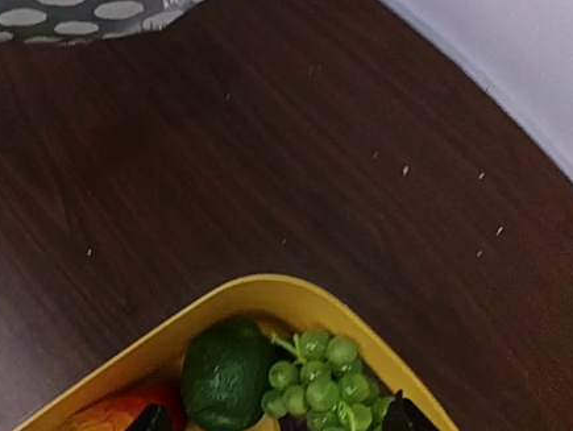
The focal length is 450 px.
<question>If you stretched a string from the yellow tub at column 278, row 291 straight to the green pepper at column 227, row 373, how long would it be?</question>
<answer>64 mm</answer>
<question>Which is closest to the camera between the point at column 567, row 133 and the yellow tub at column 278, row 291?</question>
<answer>the yellow tub at column 278, row 291</answer>
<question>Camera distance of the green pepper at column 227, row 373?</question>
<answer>267 mm</answer>
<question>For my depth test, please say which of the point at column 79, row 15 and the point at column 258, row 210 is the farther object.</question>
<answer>the point at column 258, row 210</answer>
